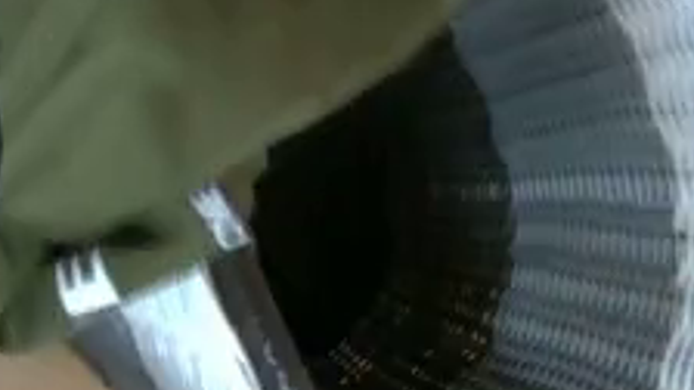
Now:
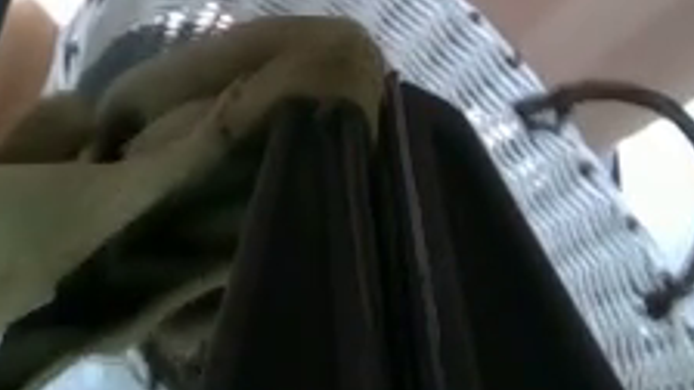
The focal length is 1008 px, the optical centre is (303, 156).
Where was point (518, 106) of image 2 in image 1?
out of view
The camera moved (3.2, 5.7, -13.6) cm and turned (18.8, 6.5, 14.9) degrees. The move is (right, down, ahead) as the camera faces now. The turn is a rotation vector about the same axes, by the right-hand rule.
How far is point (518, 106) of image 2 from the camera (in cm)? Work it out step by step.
Match in image 1: out of view, so can't triangulate
Depth ≈ 61.0 cm
